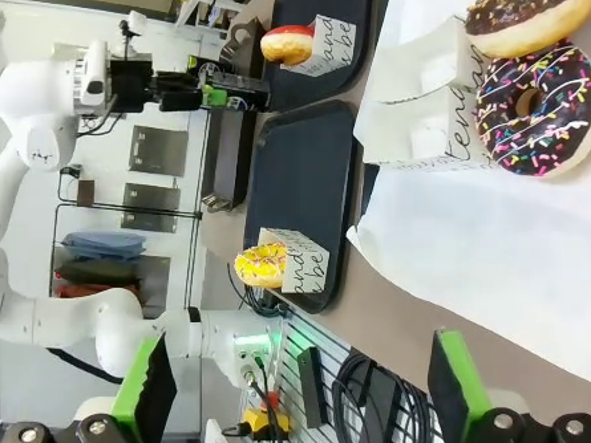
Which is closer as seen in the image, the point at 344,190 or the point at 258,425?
the point at 344,190

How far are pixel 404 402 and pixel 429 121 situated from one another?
415mm

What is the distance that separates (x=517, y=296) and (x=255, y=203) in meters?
0.509

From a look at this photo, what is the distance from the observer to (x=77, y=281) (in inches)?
127.32

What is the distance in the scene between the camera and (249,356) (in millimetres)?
964

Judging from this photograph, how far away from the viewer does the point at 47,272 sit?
322.0 centimetres

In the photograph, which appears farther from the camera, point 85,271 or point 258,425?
point 85,271

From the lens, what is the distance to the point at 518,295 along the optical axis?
30.2 cm

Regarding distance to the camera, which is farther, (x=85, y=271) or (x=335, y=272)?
(x=85, y=271)

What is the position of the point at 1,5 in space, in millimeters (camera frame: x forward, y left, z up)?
(2931, 2207, 1624)

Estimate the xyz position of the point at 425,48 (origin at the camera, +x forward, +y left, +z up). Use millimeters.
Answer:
(346, -100, 132)

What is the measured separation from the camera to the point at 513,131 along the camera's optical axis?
277 mm

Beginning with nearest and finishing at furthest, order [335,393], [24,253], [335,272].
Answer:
[335,272] < [335,393] < [24,253]

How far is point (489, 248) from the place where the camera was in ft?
1.080

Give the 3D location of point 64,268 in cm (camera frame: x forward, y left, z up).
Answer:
(322.2, 166.5, -34.9)

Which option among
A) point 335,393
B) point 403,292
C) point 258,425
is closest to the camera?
point 403,292

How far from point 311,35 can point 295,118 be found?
0.140 m

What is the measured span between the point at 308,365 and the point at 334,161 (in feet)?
1.345

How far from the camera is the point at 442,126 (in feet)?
1.030

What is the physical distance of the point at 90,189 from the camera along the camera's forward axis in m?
3.216

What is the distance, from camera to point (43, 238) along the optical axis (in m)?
3.185

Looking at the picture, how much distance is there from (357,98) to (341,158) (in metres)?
0.069

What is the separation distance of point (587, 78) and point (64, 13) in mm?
3730
